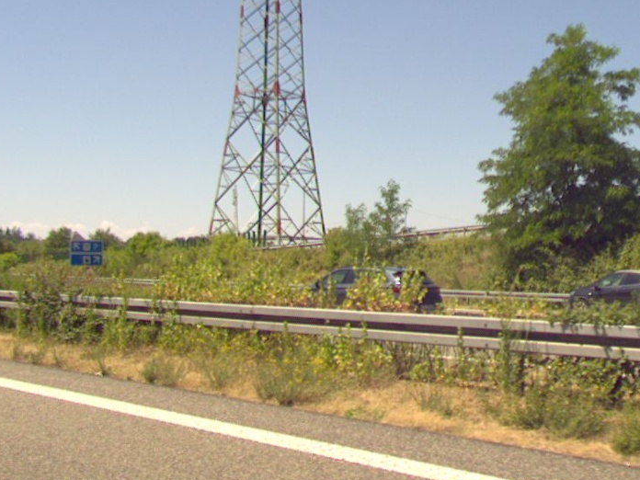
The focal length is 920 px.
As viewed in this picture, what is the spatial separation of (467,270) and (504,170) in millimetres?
6710

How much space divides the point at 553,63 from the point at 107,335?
32.3m

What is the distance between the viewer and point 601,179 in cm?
3879

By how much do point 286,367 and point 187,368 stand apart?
58.8 inches

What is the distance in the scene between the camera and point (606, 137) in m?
38.7

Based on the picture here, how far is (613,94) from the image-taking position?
129 feet

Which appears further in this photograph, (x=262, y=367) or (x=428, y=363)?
(x=262, y=367)

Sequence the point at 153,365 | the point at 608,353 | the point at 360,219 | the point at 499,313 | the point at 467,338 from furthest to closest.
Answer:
the point at 360,219
the point at 153,365
the point at 499,313
the point at 467,338
the point at 608,353

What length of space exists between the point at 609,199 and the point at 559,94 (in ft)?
16.8

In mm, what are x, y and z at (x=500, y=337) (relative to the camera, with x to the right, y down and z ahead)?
(1774, 927, 8811)

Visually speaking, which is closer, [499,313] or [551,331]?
[551,331]

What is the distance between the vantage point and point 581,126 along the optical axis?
38.2 metres

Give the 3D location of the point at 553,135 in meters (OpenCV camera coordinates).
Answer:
(9.84, -4.25, 37.70)

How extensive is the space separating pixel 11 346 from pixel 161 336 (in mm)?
4437

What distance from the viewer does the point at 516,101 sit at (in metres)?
39.4

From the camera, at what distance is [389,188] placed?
50.7m

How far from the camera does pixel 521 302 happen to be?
9.27 meters

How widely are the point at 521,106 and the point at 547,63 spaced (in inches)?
115

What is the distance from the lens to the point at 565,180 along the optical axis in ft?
125

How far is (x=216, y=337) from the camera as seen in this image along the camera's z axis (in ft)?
38.9

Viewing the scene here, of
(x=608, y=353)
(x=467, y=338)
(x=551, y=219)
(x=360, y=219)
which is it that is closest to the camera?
(x=608, y=353)

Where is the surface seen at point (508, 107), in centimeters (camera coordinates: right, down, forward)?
(890, -604, 4213)

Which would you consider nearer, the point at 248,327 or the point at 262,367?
the point at 262,367
